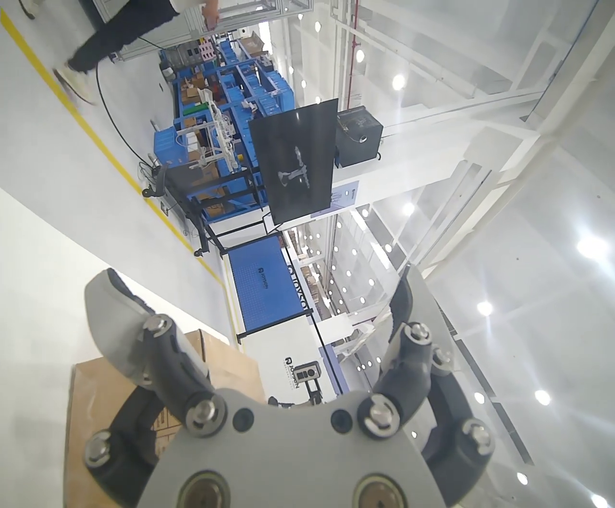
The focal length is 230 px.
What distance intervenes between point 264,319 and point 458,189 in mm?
4171

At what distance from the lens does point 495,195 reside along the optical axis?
3.979 metres

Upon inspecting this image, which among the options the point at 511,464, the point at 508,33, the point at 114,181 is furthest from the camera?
the point at 511,464

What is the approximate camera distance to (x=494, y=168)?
11.882 ft

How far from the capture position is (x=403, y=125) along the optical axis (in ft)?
11.304

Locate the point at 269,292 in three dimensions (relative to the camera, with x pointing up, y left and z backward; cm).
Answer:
(-52.8, 37.2, -353.5)

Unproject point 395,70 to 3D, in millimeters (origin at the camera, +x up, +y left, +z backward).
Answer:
(3405, -1845, -3991)

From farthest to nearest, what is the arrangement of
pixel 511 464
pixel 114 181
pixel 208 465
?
pixel 511 464
pixel 114 181
pixel 208 465

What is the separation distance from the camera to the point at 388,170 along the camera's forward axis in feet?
11.365

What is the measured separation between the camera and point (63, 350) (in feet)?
0.813

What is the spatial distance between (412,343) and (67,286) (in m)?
0.390

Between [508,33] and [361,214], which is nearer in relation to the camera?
[508,33]

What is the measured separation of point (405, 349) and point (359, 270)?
6.697 metres

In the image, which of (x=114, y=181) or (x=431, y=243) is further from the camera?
(x=431, y=243)

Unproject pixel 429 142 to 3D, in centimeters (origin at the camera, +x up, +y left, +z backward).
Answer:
(178.1, -208.6, -343.9)

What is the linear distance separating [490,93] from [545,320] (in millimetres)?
3955

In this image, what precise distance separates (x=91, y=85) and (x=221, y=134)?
1.125 metres

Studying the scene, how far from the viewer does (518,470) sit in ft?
12.695

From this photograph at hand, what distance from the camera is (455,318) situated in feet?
17.472

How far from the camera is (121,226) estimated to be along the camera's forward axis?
1452mm

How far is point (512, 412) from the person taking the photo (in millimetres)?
4105

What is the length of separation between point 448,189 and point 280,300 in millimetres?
3739

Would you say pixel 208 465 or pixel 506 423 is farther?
pixel 506 423
